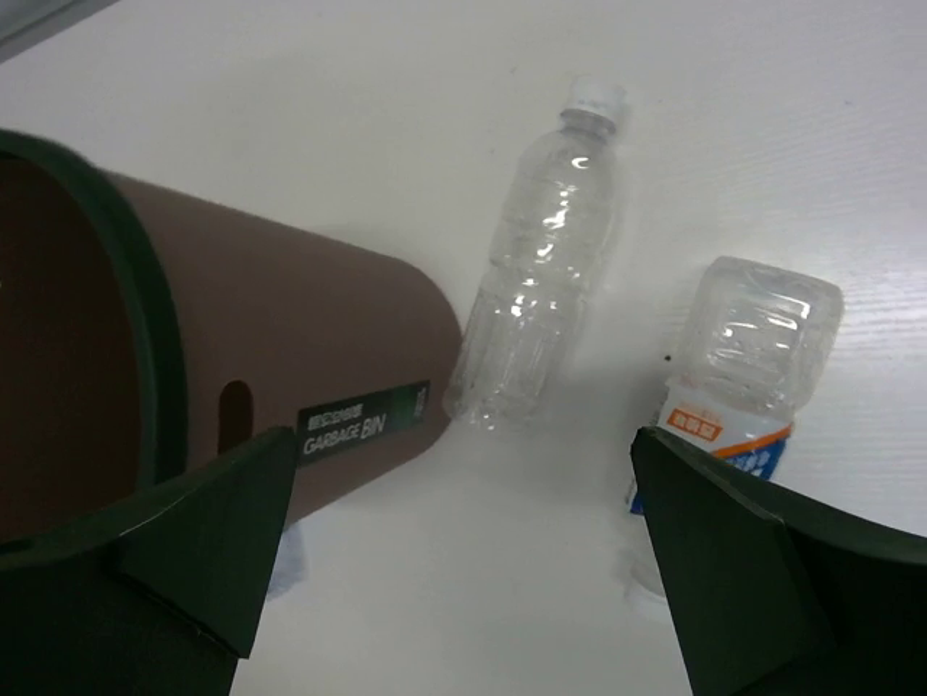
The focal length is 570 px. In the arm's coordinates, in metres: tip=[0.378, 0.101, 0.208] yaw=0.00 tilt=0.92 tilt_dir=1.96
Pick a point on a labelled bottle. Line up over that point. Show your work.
Labelled bottle: pixel (739, 370)
Going straight down, the gripper lands at: (628, 381)
Gap right in the image ≈ 0.063 m
Gap up in the image ≈ 0.010 m
Image right, in the arm's axes = (cos(yaw), sin(yaw)) = (cos(0.00), sin(0.00)) = (1.000, 0.000)
Image up, in the arm's axes = (-sin(yaw), cos(yaw)) = (0.000, 1.000)
Move = gap right × image right + gap up × image up = 0.063 × (1.000, 0.000) + 0.010 × (0.000, 1.000) = (0.063, 0.010) m
Target = tip + move = (0.378, 0.101) + (0.063, 0.010) = (0.441, 0.111) m
Distance to move = √(0.063² + 0.010²) = 0.064 m
Lined up before moving (within 0.02 m)? 0.064 ≥ 0.02, so no
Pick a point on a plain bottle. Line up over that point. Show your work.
Plain bottle: pixel (543, 283)
Going straight down, the gripper lands at: (628, 381)
Gap right in the image ≈ -0.043 m
Gap up in the image ≈ 0.058 m
Image right, in the arm's axes = (cos(yaw), sin(yaw)) = (cos(0.00), sin(0.00)) = (1.000, 0.000)
Image up, in the arm's axes = (-sin(yaw), cos(yaw)) = (0.000, 1.000)
Move = gap right × image right + gap up × image up = -0.043 × (1.000, 0.000) + 0.058 × (0.000, 1.000) = (-0.043, 0.058) m
Target = tip + move = (0.378, 0.101) + (-0.043, 0.058) = (0.335, 0.159) m
Distance to move = √((-0.043)² + 0.058²) = 0.072 m
Lined up before moving (within 0.02 m)? 0.072 ≥ 0.02, so no
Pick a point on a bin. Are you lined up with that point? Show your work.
Bin: pixel (217, 363)
Going straight down, the gripper lands at: (628, 381)
Gap right in the image ≈ -0.093 m
Gap up in the image ≈ 0.018 m
Image right, in the arm's axes = (cos(yaw), sin(yaw)) = (cos(0.00), sin(0.00)) = (1.000, 0.000)
Image up, in the arm's axes = (-sin(yaw), cos(yaw)) = (0.000, 1.000)
Move = gap right × image right + gap up × image up = -0.093 × (1.000, 0.000) + 0.018 × (0.000, 1.000) = (-0.093, 0.018) m
Target = tip + move = (0.378, 0.101) + (-0.093, 0.018) = (0.285, 0.119) m
Distance to move = √((-0.093)² + 0.018²) = 0.095 m
Lined up (within 0.02 m)? 0.095 ≥ 0.02, so no
